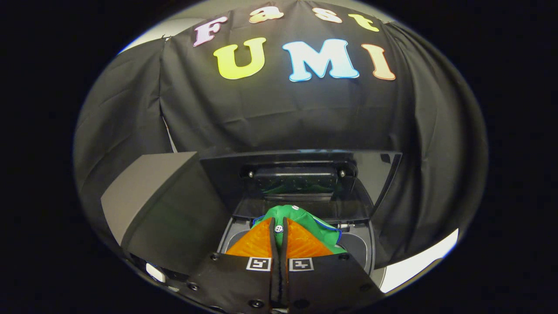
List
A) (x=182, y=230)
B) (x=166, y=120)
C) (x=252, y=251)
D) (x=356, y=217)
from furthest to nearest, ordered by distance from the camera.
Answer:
(x=166, y=120), (x=356, y=217), (x=182, y=230), (x=252, y=251)

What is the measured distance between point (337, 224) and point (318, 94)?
0.66 metres

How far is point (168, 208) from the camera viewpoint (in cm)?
18.6

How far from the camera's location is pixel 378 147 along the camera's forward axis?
2.487ft

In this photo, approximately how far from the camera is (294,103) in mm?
676

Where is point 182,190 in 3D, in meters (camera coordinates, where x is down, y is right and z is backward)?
(0.063, -0.204, -0.233)

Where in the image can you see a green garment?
(304, 222)

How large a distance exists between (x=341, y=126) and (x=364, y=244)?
65.4 centimetres

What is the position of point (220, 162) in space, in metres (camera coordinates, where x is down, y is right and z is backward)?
(-0.002, -0.114, -0.241)

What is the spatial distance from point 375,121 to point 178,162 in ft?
2.98

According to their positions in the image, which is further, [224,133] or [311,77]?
[224,133]

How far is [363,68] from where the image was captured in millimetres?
497

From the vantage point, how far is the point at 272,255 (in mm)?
73

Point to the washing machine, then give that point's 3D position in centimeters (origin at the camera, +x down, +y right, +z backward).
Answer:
(360,244), at (22.0, 18.3, -24.9)

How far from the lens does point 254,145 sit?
2.726 feet

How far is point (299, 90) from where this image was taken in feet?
2.09

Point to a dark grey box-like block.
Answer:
(161, 205)

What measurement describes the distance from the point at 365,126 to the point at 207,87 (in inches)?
37.54

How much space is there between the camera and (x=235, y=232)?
1.027 feet

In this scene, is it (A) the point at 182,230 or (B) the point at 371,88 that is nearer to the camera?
(A) the point at 182,230
